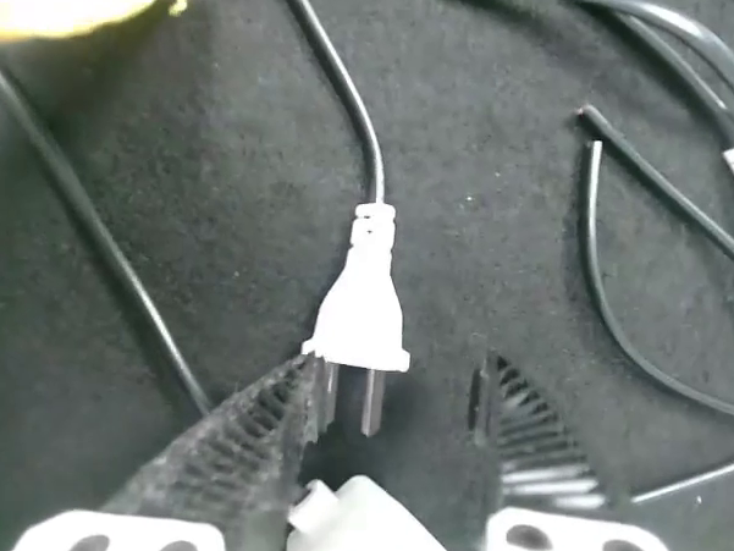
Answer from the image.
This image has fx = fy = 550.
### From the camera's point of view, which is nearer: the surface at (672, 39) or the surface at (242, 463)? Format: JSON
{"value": "surface at (242, 463)"}

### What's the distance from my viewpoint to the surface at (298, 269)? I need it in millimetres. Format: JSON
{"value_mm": 133}

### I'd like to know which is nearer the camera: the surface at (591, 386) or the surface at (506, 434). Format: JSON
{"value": "surface at (506, 434)"}

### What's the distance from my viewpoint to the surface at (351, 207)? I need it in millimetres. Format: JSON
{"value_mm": 134}

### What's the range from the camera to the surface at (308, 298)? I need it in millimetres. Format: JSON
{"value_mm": 135}

